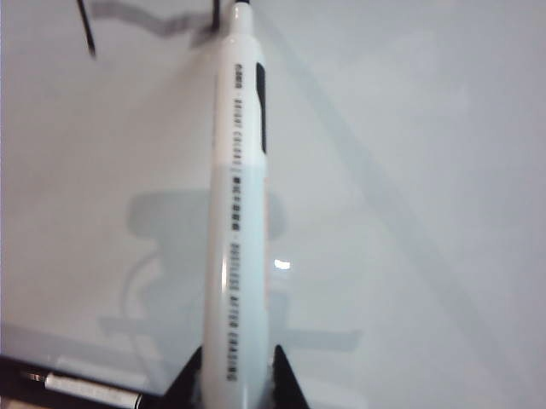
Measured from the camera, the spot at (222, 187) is 95 mm away.
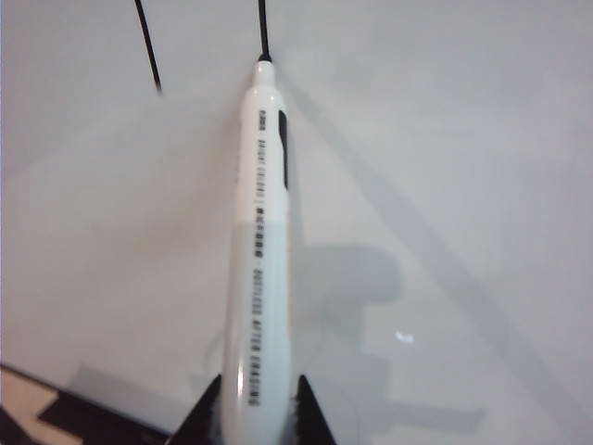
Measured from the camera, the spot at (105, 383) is 418 mm away.
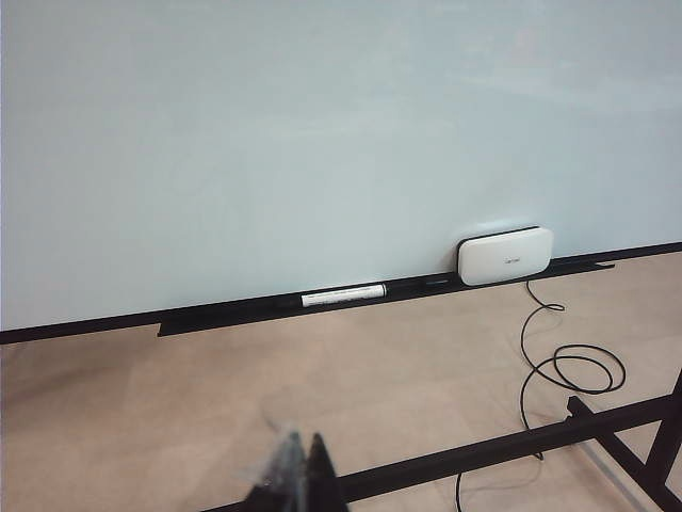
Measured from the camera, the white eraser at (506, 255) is 618 mm away.
